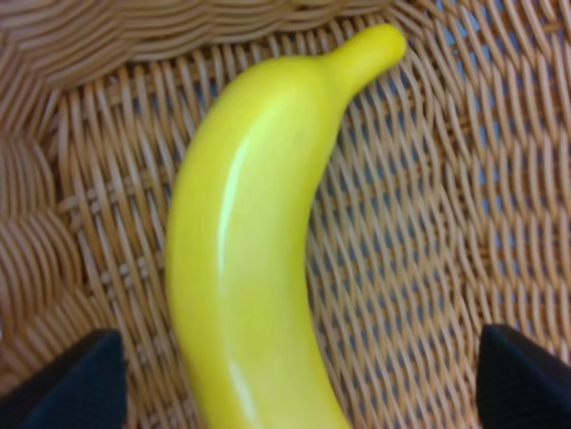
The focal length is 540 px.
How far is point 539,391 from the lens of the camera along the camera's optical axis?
9.3 cm

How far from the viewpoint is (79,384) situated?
0.097 meters

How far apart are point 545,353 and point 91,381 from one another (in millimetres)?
85

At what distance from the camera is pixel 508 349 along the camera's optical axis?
0.340ft

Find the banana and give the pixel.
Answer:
(251, 259)

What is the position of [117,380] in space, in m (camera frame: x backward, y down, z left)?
(-0.115, 0.034, 0.035)

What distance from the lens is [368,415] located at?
0.716 feet

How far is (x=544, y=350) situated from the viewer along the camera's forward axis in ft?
0.331

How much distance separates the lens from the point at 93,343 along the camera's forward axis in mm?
107

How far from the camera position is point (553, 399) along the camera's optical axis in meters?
0.089

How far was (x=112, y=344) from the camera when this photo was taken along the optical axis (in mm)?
112

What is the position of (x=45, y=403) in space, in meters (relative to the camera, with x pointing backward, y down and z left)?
(-0.087, 0.029, 0.038)
